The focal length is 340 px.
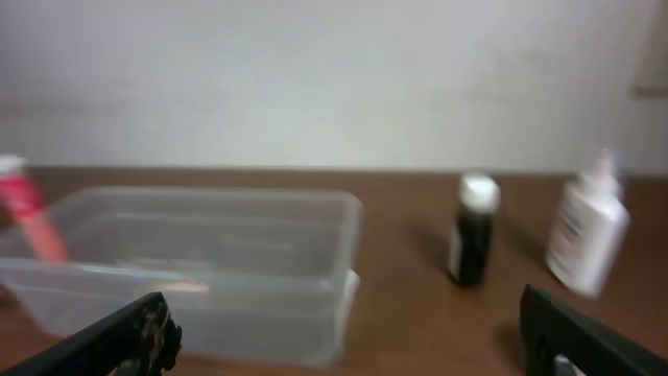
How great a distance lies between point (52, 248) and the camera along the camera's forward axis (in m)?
0.342

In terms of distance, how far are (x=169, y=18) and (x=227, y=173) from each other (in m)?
0.293

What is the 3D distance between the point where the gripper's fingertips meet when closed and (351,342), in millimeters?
231

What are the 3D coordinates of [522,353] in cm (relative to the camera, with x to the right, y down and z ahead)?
(4.9, 4.3, 8.6)

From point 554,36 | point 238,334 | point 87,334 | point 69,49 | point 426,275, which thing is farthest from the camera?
point 69,49

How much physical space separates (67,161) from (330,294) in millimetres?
824

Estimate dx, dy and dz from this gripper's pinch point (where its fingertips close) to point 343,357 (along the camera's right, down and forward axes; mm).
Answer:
(11, 110, 192)

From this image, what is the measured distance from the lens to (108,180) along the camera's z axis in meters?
0.669

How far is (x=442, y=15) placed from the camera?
1.699 ft

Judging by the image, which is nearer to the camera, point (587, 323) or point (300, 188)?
point (587, 323)

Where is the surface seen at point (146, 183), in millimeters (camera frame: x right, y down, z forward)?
(-351, -6, 642)

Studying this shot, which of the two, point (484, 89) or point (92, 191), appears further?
point (484, 89)

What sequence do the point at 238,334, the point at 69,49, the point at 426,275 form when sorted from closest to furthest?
the point at 238,334
the point at 426,275
the point at 69,49

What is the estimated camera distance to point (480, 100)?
560 millimetres

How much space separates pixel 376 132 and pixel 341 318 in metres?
0.398

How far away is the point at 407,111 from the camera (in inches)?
23.20

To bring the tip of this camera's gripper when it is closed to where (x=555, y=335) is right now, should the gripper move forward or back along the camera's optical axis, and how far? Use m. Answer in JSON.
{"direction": "back", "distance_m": 0.021}

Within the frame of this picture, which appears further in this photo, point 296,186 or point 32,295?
point 296,186

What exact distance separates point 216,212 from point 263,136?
0.319 m

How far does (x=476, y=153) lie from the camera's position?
598mm

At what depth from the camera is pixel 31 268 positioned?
0.266 metres

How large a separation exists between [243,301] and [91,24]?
66.0 cm

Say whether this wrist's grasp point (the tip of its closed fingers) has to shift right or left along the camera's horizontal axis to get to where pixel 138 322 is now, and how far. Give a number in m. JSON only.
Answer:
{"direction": "left", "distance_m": 0.043}

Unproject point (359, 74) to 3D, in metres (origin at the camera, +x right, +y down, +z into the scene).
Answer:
(0.049, -0.191, 0.578)

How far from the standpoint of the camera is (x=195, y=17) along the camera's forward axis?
0.586m

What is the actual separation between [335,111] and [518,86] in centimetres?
30.3

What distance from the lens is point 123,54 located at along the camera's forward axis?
2.098 ft
